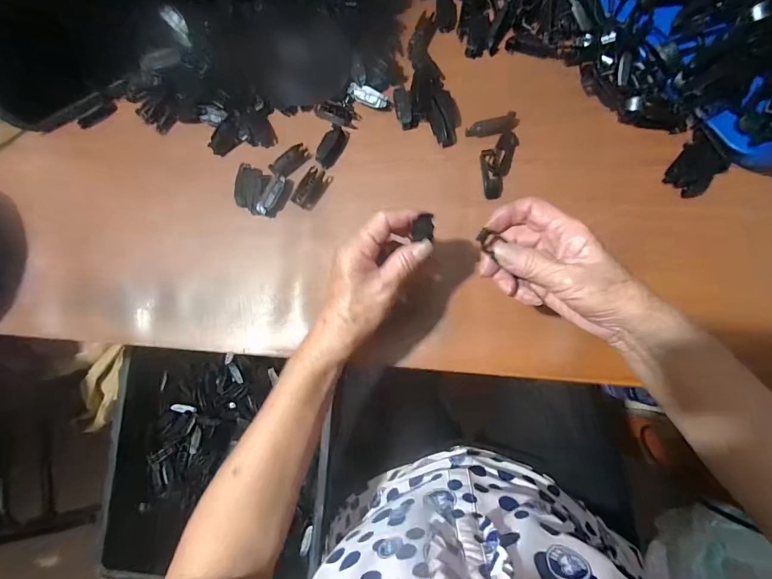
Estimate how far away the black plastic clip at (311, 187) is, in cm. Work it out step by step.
Edge pixels: (323, 170), (298, 206)
Physical size: about 5.0 cm
Size in pixels = sqrt((323 - 298)^2 + (206 - 170)^2) = 44 px
Focal length: about 380 px
Depth = focal length * physical size / size in pixels = 380 * 5.0 / 44 = 43.2 cm
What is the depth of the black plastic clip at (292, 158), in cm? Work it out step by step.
Edge pixels: (274, 174), (307, 147)
Physical size: about 4.9 cm
Size in pixels = sqrt((307 - 274)^2 + (174 - 147)^2) = 43 px
Depth = focal length * physical size / size in pixels = 380 * 4.9 / 43 = 43.3 cm
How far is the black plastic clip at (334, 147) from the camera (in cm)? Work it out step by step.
Edge pixels: (343, 129), (318, 164)
Physical size: about 4.9 cm
Size in pixels = sqrt((343 - 318)^2 + (164 - 129)^2) = 43 px
Depth = focal length * physical size / size in pixels = 380 * 4.9 / 43 = 43.3 cm
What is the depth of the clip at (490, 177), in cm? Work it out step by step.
Edge pixels: (488, 149), (494, 199)
Physical size: about 5.5 cm
Size in pixels = sqrt((494 - 488)^2 + (199 - 149)^2) = 50 px
Depth = focal length * physical size / size in pixels = 380 * 5.5 / 50 = 41.8 cm
